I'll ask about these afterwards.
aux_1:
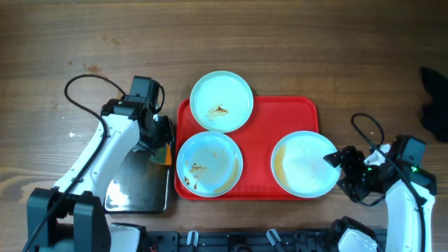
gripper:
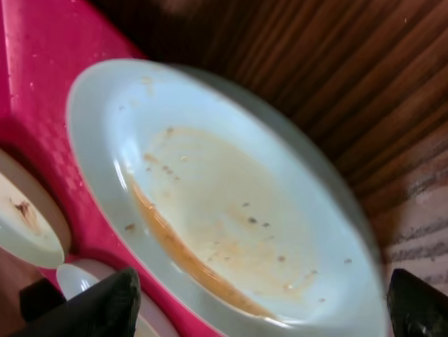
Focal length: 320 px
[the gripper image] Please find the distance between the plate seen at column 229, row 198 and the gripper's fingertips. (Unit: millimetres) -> About 55 mm.
